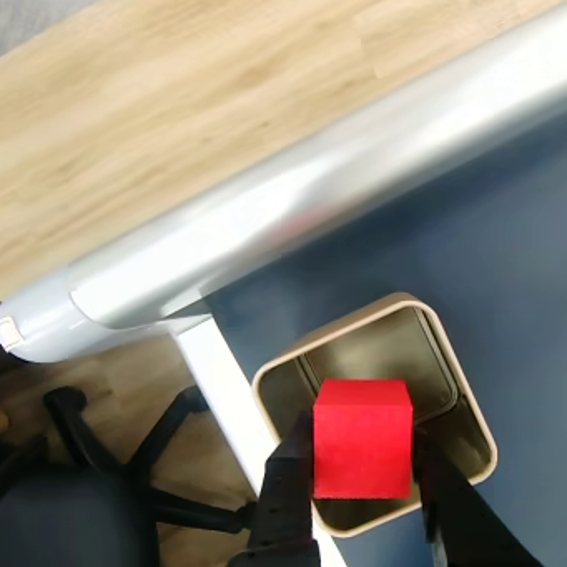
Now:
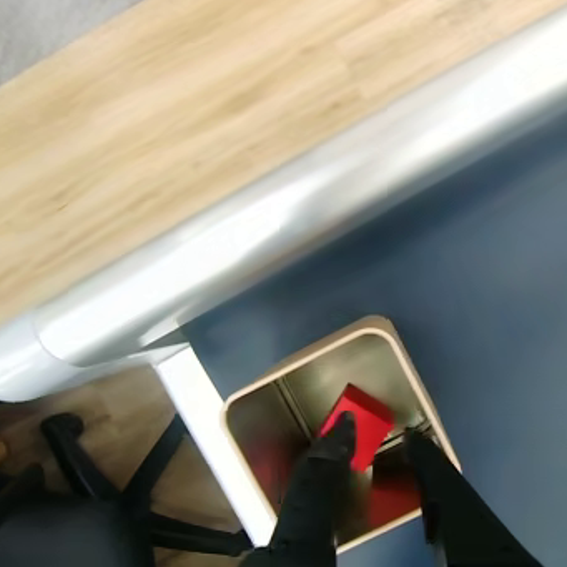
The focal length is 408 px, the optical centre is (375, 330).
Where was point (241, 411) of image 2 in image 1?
[272, 383]
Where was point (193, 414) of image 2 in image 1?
[213, 387]
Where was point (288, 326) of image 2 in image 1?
[312, 301]
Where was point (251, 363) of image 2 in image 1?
[275, 337]
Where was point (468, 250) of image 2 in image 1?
[498, 230]
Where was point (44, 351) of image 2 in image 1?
[76, 311]
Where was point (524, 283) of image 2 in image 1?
[554, 266]
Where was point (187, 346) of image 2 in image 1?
[208, 318]
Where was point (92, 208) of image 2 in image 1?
[98, 181]
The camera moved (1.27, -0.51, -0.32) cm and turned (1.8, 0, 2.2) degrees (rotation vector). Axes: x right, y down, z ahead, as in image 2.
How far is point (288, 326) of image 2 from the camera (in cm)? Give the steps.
Match in image 1: (312, 301)
Lens distortion: small
Without the rotation = (312, 301) rotated by (-1.8, 0, -2.2) degrees = (311, 316)
Parallax in x = 311 - 288 = 23 px
Pixels from centre = 311 - 375 = -64 px
Depth = (focal length * move right - pixels from centre * move ahead) / parallax = (408 * 1.27 - (-64) * (-0.32)) / 23 = (518.16 - 20.48) / 23 = 497.68 / 23 = 21.6 cm
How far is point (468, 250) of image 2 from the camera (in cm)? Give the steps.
Match in image 1: (498, 230)
Lens distortion: small
Without the rotation = (498, 230) rotated by (-1.8, 0, -2.2) degrees = (493, 239)
Parallax in x = 493 - 468 = 25 px
Pixels from centre = 493 - 375 = 118 px
Depth = (focal length * move right - pixels from centre * move ahead) / parallax = (408 * 1.27 - 118 * (-0.32)) / 25 = (518.16 - (-37.76)) / 25 = 555.92 / 25 = 22.2 cm
